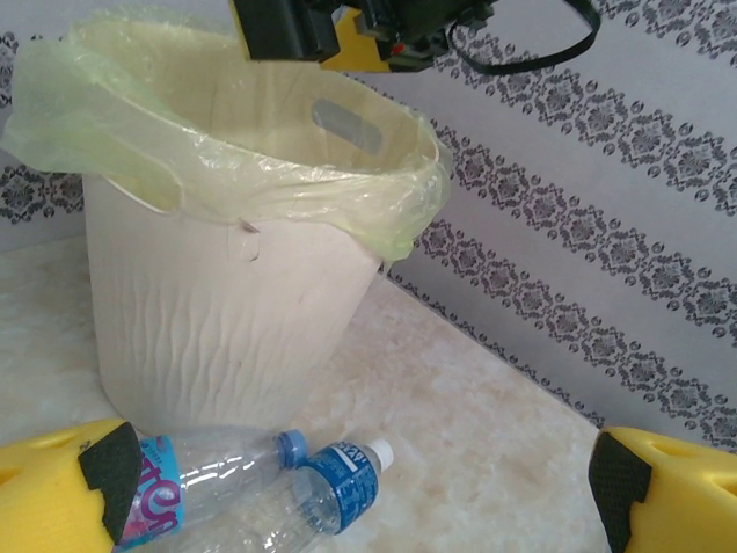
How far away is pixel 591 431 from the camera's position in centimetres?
61.7

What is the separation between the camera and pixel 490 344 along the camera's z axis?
2.513 feet

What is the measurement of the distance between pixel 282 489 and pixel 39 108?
342 mm

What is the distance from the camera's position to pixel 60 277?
50.8cm

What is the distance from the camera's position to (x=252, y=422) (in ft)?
1.31

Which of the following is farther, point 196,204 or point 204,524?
point 204,524

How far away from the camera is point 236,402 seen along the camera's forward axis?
37.0cm

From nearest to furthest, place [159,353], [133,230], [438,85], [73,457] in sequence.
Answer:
[73,457] → [133,230] → [159,353] → [438,85]

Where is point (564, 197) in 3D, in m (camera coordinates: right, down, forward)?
(0.272, -0.109, 0.634)

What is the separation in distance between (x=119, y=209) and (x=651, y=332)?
0.65 m

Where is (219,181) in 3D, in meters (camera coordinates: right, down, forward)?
(-0.078, -0.050, 0.237)

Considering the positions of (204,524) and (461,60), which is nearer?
(204,524)

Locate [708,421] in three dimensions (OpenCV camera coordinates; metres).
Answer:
(0.462, 0.197, 0.618)

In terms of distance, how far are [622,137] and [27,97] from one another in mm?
610

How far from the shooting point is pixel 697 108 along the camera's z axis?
1.726 ft

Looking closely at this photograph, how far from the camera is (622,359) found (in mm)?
656

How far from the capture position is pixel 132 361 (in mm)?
350

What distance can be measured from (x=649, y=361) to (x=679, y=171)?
0.854 feet

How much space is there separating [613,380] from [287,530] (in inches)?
20.59

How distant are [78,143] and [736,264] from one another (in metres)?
0.68

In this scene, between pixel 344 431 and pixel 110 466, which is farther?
pixel 344 431

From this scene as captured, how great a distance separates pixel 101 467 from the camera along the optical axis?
0.08 metres

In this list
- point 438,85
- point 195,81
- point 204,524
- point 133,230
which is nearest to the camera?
point 133,230
